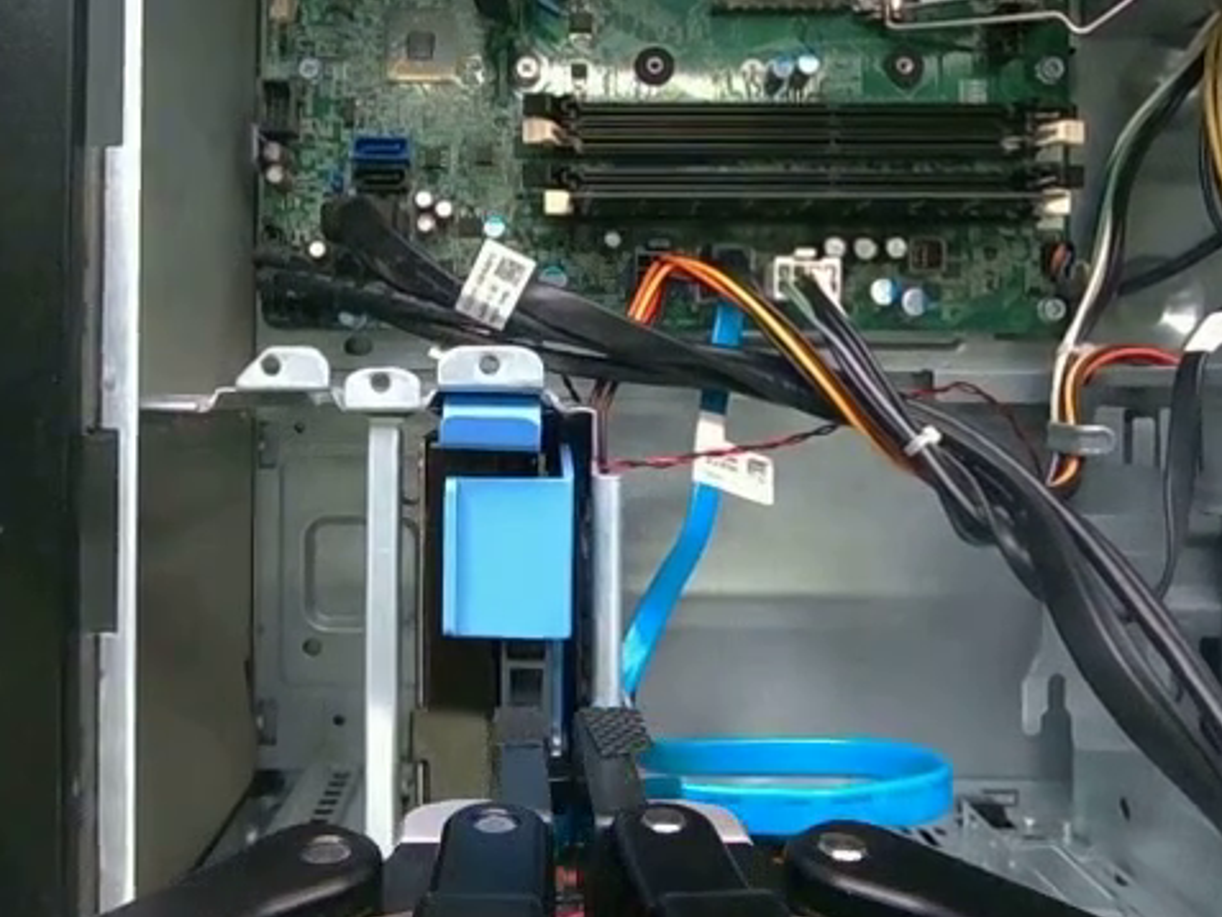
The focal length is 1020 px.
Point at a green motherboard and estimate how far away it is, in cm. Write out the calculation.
Pixel: (595, 124)
Edge pixels: (268, 22), (1067, 39)
Size in pixels = √((1067 - 268)² + (39 - 22)²) = 799 px
Physical size ≈ 24.2 cm
Depth = focal length × physical size / size in pixels = 1020 × 24.2 / 799 = 30.9 cm
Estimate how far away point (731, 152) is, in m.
0.298
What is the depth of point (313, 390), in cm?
17.0
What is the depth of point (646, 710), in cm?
32.3
